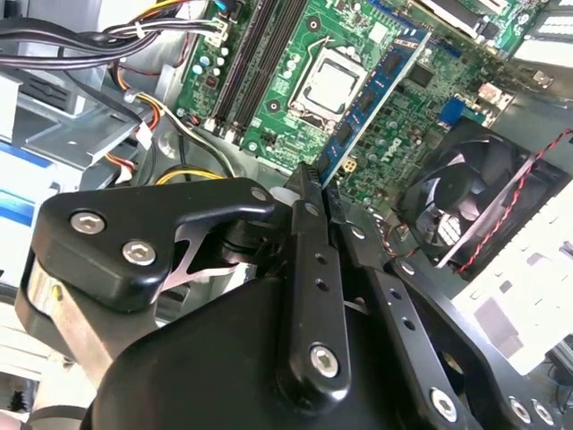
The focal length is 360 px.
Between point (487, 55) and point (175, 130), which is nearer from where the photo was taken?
point (487, 55)

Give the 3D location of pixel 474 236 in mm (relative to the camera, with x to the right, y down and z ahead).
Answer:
(121, 15, 224)

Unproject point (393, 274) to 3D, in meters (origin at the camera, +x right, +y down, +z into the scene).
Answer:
(0.035, 0.020, 0.114)

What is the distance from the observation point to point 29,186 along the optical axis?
190 mm

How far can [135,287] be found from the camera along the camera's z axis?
0.228 feet

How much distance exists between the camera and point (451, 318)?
0.341 feet

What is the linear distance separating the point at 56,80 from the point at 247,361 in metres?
0.30

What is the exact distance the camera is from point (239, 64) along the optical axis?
298 millimetres

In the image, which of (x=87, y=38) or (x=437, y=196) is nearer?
(x=87, y=38)

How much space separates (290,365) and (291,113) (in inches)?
11.22

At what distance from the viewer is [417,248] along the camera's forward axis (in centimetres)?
30.1

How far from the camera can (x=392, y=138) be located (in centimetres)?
34.1

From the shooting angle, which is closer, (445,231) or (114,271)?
(114,271)

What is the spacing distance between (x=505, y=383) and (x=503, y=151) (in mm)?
183

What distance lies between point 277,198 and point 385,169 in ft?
0.81

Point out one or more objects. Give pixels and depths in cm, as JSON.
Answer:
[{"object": "processor", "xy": [330, 81], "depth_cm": 30.9}, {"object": "ram", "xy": [372, 89], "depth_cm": 15.6}]

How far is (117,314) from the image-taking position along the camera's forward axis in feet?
0.24

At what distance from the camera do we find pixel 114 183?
0.29 metres
